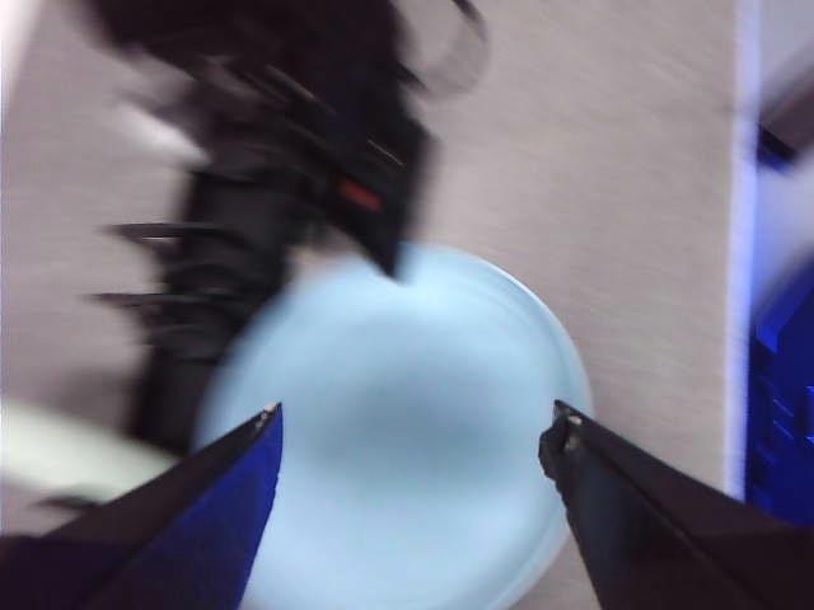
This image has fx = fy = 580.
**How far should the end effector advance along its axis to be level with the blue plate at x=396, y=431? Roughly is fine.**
7 in

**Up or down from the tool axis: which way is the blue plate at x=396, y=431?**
down

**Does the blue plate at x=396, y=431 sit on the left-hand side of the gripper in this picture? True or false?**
true

